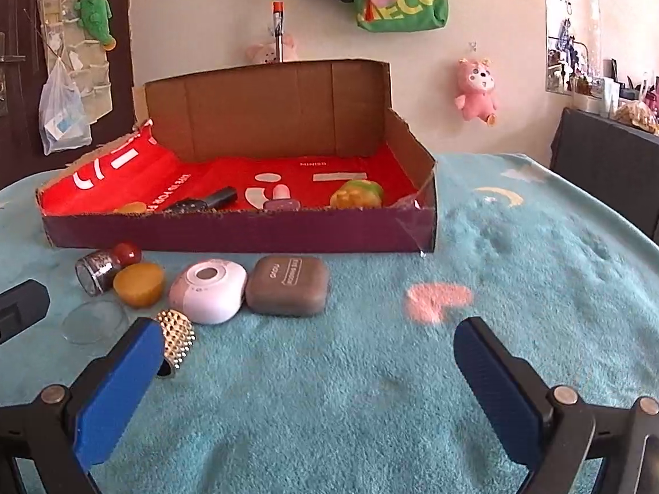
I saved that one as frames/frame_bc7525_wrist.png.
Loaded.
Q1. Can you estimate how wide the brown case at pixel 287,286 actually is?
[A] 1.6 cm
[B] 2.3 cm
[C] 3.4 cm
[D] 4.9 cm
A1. D

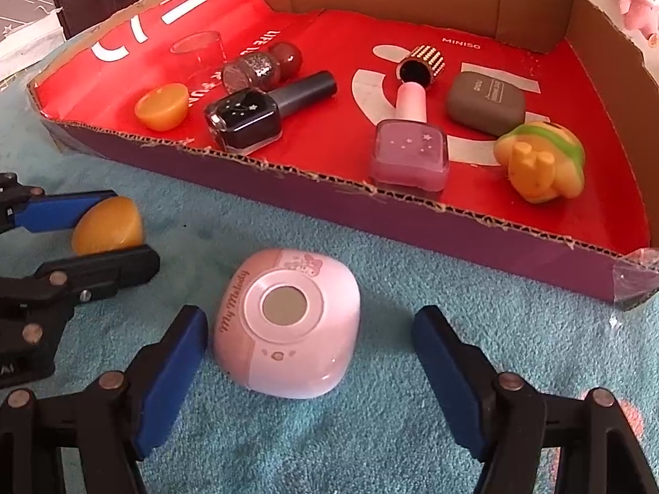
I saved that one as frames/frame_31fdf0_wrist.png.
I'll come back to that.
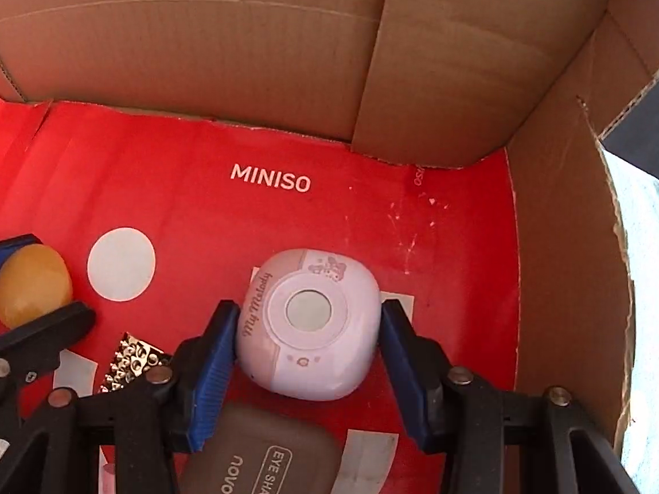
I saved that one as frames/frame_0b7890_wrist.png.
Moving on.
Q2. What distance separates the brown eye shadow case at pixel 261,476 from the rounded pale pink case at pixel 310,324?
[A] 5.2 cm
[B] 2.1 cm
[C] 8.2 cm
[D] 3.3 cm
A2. A

